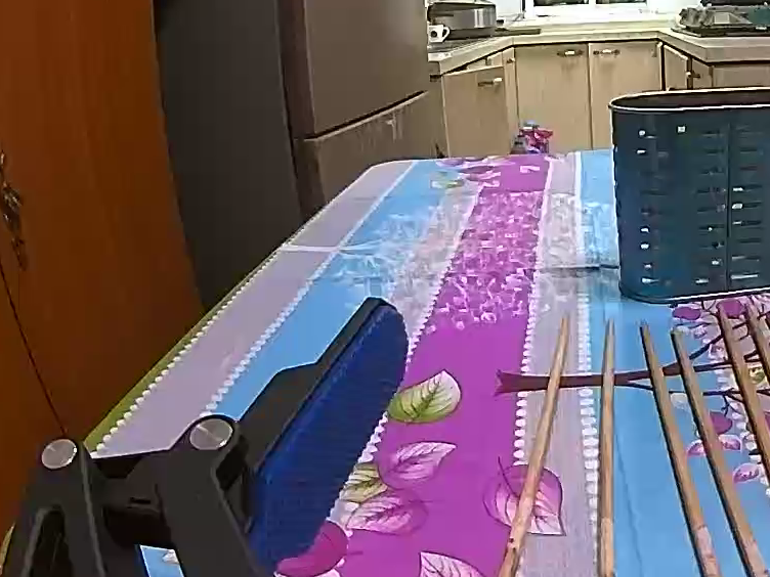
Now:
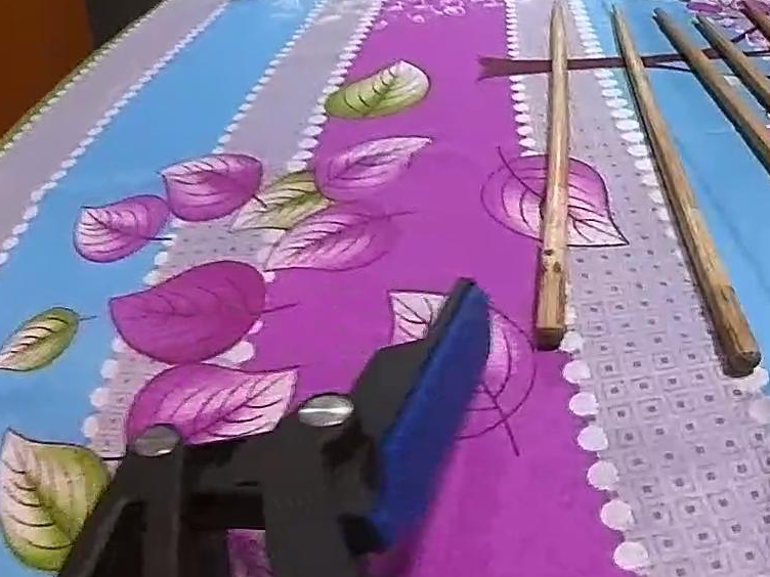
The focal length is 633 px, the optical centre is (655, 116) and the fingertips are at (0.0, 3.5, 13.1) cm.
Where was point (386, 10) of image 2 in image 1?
[436, 312]
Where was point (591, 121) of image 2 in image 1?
[566, 438]
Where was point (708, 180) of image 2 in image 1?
[630, 494]
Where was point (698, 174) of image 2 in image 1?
[625, 489]
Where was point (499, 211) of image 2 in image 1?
[491, 506]
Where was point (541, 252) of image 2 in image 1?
[508, 539]
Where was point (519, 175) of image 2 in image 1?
[509, 480]
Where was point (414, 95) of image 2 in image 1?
[449, 405]
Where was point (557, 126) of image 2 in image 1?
[539, 446]
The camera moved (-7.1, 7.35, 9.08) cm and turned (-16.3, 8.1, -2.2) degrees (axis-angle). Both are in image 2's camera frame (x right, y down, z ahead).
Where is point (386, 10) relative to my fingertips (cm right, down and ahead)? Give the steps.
Match in image 1: (436, 312)
Lens distortion: too large to triangulate
Depth by eye: about 32.9 cm
Right of the camera: about -15.1 cm
Down from the camera: about -6.0 cm
Offset = (right, down, depth) - fingertips = (-15.1, -6.0, 32.9) - (0.0, 3.5, 13.1) = (-15.1, -9.5, 19.8) cm
Is that point where the fingertips would close? no
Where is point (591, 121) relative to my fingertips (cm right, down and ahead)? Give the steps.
Match in image 1: (566, 438)
Lens distortion: too large to triangulate
Depth by eye: about 22.7 cm
Right of the camera = (x - centre x) * depth / focal length = (591 - 655) * 22.7 / 633 = -2.3 cm
Down from the camera = (y - centre y) * depth / focal length = (121 - 116) * 22.7 / 633 = 0.2 cm
Offset = (right, down, depth) - fingertips = (-2.3, 0.2, 22.7) - (0.0, 3.5, 13.1) = (-2.3, -3.3, 9.6) cm
Is that point where the fingertips would close? no
